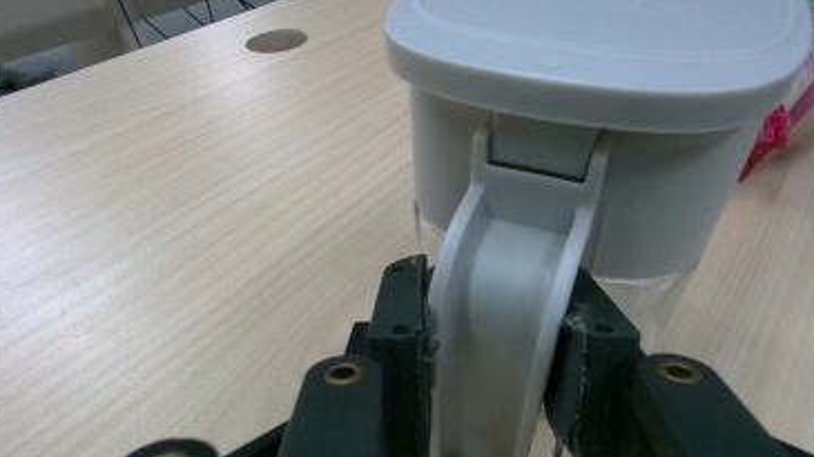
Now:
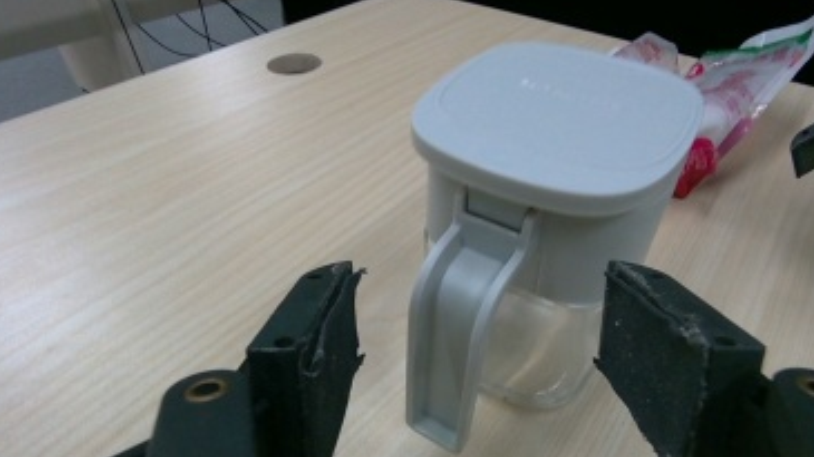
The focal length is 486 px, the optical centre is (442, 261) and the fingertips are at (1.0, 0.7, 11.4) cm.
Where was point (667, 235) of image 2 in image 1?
[726, 226]
